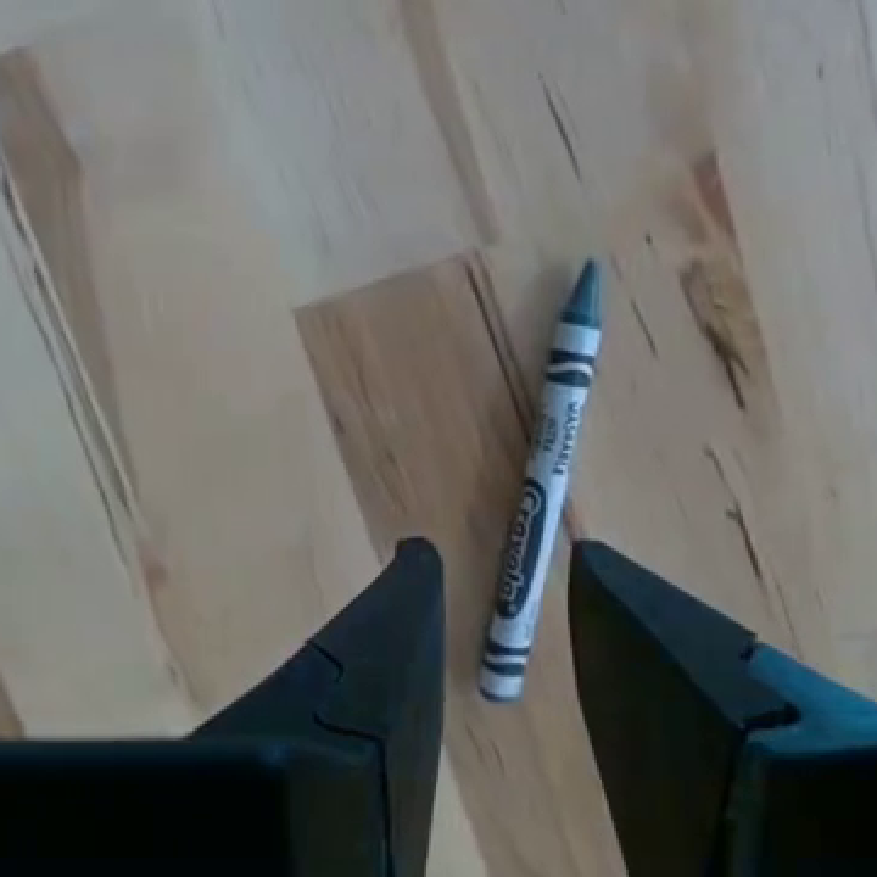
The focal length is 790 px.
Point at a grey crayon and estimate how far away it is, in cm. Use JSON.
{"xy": [537, 490], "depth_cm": 15.7}
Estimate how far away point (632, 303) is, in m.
0.157
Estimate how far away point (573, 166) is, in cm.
15.3
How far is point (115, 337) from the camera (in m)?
0.160
